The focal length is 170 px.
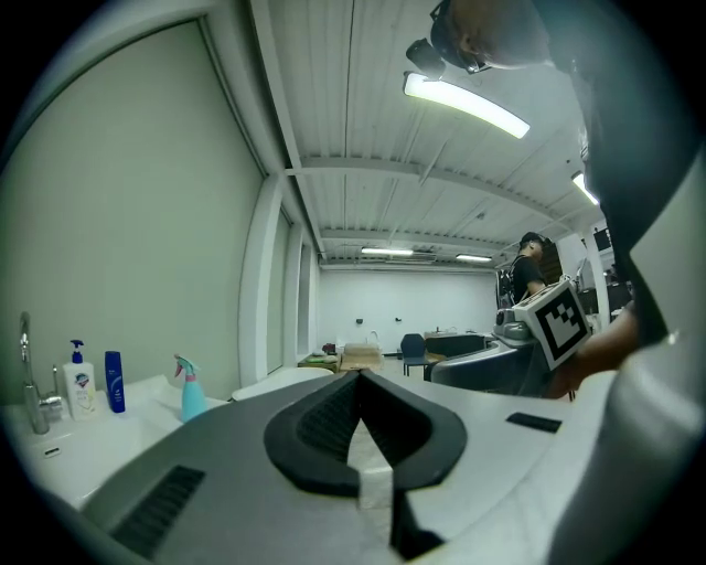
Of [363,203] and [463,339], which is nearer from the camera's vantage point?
[463,339]

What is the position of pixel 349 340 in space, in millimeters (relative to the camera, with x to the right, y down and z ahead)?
(-167, 1407, 4077)

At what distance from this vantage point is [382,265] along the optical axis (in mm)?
4214

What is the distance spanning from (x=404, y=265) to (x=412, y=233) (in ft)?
3.357

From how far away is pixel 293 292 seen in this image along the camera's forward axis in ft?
7.478

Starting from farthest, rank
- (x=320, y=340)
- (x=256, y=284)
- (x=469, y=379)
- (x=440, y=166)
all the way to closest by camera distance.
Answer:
(x=320, y=340) → (x=440, y=166) → (x=256, y=284) → (x=469, y=379)

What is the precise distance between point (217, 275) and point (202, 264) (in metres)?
0.162

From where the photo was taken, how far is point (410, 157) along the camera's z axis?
162.5 cm

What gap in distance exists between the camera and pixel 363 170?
1673 millimetres

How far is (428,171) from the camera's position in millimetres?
1546

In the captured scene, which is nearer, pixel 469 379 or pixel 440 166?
pixel 469 379

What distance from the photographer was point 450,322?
4.114m

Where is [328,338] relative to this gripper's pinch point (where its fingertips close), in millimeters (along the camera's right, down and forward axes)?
(-700, 1290, 3926)

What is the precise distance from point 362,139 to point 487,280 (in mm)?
5044

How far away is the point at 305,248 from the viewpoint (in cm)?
328.6

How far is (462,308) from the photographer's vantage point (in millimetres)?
4165

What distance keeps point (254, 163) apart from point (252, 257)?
0.930 m

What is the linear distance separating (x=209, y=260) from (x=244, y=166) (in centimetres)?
91.3

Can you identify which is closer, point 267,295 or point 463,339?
point 463,339

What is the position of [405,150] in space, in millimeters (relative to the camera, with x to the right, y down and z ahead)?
(561, -1523, 1544)

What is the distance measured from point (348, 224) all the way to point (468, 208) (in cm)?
222.7

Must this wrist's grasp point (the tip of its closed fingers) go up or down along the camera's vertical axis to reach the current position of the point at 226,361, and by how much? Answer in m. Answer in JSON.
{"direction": "down", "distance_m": 0.497}

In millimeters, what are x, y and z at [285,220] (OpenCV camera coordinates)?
(-1028, -944, 2230)

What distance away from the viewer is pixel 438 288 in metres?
4.272

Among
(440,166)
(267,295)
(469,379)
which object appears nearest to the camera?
(469,379)

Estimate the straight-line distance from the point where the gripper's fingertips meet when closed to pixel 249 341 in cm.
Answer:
139.2

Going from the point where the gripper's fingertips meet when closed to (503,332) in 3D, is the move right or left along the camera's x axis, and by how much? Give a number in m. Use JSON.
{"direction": "right", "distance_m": 0.172}
